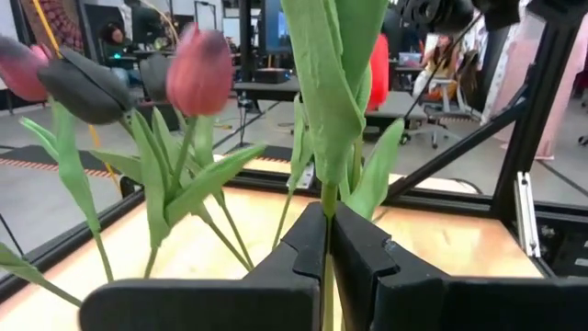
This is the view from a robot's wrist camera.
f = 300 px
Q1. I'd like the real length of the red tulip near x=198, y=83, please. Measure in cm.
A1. ~4.6 cm

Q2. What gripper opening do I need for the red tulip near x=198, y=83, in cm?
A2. ~3.2 cm

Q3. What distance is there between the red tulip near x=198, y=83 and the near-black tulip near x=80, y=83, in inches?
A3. ~2.9 in

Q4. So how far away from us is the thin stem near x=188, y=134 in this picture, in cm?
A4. ~17.7 cm

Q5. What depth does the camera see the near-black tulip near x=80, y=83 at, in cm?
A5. ~16.9 cm

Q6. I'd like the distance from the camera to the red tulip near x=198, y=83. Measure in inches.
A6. ~6.1 in

